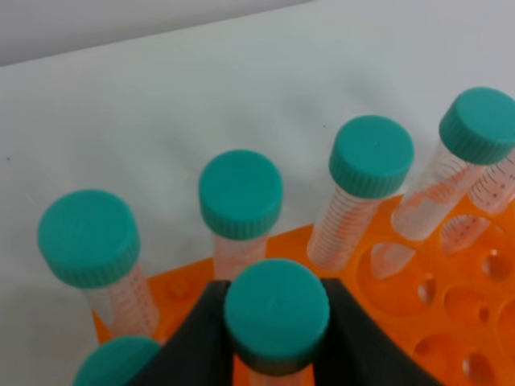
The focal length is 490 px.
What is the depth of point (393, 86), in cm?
30.9
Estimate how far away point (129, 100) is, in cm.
30.5
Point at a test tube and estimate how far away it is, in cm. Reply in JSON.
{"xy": [276, 314], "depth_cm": 9.0}
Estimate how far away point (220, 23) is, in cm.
34.8
